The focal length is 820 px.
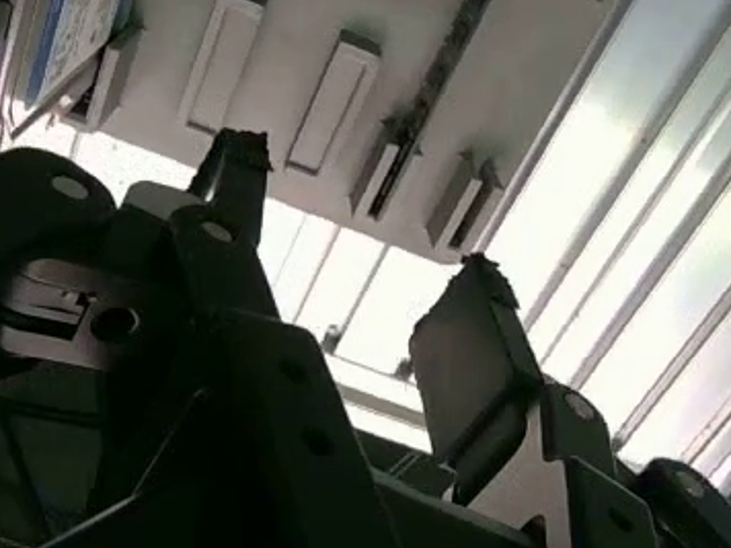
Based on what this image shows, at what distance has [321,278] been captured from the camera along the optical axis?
1.228 ft

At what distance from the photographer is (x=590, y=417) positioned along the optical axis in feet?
0.40

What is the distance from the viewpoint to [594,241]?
1.216 feet

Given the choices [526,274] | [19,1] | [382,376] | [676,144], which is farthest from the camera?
[382,376]

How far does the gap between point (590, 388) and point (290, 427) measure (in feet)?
1.15

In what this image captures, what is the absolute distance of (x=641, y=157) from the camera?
0.35 m

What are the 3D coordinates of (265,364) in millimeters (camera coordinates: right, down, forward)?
(-11, 10, 86)

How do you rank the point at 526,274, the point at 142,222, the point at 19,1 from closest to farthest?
1. the point at 142,222
2. the point at 19,1
3. the point at 526,274

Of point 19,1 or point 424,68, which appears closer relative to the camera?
point 19,1

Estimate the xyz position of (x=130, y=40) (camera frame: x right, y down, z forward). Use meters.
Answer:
(-0.086, -0.086, 0.294)

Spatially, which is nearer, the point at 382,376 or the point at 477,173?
the point at 477,173

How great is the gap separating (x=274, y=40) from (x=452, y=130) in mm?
80

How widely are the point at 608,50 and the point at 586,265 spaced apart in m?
0.10

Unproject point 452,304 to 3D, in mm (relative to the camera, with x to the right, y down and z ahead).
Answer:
(16, 6, 151)

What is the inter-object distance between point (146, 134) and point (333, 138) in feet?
0.25

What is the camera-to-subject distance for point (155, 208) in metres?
0.12

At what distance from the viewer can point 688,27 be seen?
1.077ft

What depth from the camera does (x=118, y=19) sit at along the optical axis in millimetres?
284

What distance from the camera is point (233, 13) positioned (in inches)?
11.76

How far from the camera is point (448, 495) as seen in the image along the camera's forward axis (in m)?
0.12

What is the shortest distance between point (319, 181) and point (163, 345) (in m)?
0.23

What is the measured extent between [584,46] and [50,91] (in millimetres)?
203

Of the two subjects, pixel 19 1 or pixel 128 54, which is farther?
pixel 128 54
